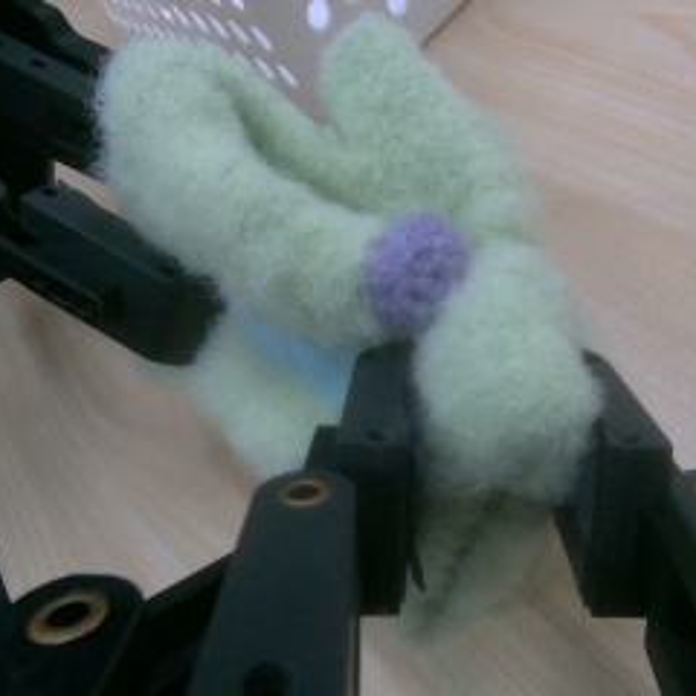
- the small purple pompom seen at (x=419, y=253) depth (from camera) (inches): 3.7
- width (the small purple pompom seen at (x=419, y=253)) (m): 0.013
